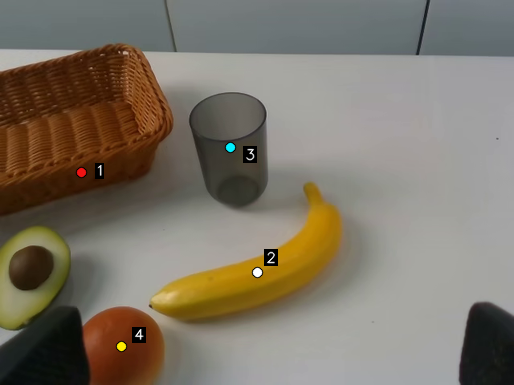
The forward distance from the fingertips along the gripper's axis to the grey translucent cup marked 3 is 30 centimetres.
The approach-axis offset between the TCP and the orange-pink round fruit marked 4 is 18 centimetres.
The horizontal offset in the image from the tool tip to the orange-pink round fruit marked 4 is 10 centimetres left.
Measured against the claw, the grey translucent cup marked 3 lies left.
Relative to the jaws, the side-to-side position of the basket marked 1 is 17 centimetres left.
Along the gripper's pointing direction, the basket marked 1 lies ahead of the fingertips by 34 centimetres.
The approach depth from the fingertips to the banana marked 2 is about 24 centimetres.
